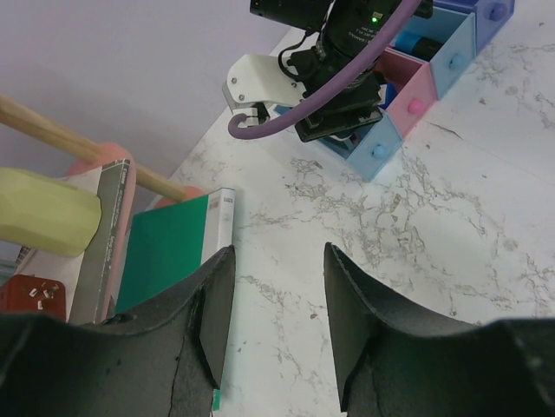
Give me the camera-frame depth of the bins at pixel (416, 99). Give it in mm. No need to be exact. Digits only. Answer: 428
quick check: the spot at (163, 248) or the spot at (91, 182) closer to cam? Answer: spot at (91, 182)
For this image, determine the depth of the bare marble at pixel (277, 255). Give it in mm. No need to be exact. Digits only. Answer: 505
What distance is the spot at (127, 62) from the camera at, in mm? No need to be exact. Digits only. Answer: 534
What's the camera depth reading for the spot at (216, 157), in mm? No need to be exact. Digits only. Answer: 646
